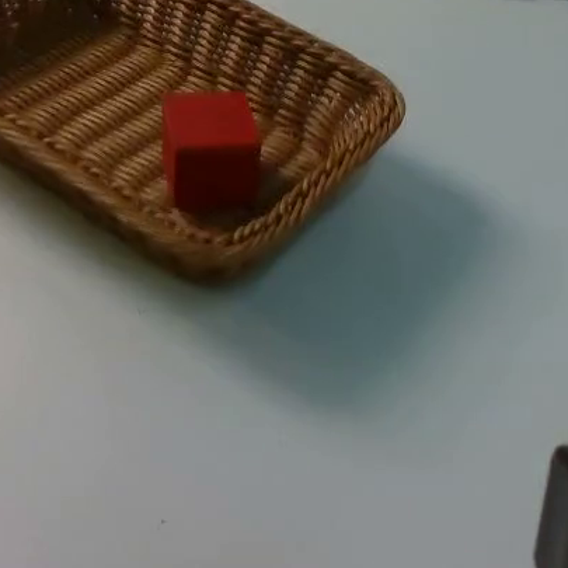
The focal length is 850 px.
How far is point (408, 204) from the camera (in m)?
0.573
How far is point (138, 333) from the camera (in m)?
0.474
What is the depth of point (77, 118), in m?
0.568
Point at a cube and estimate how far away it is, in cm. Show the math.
Position in the image: (211, 145)
Edge pixels: (209, 91), (214, 213)
Size in the image = sqrt((214 - 209)^2 + (213 - 91)^2) = 122 px
Physical size: about 7.4 cm
Depth = focal length * physical size / size in the image = 850 * 7.4 / 122 = 51.6 cm
